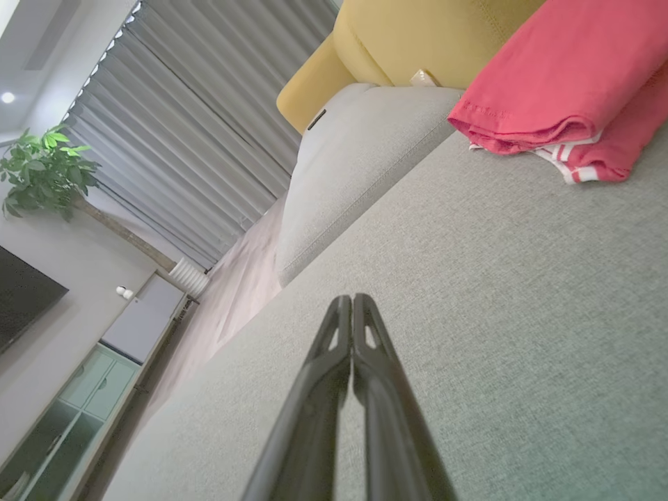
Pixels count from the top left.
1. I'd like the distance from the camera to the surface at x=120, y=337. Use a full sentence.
The camera is separated from the surface at x=120, y=337 by 240.2 cm.
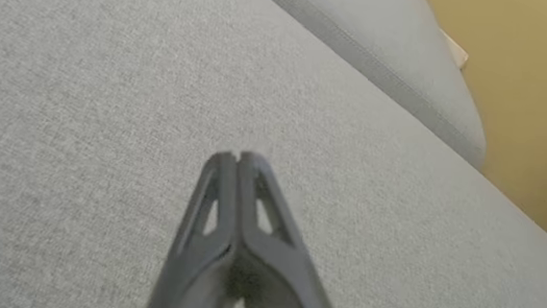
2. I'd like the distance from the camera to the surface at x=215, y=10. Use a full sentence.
The camera is separated from the surface at x=215, y=10 by 35.1 cm.
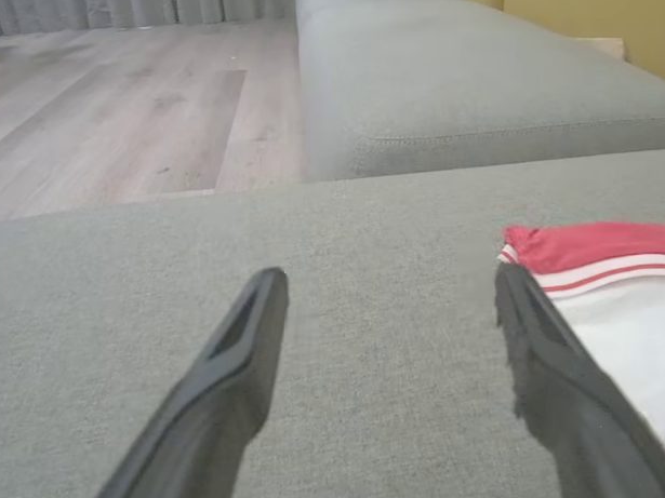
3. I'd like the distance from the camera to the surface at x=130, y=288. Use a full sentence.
The camera is separated from the surface at x=130, y=288 by 34.1 cm.
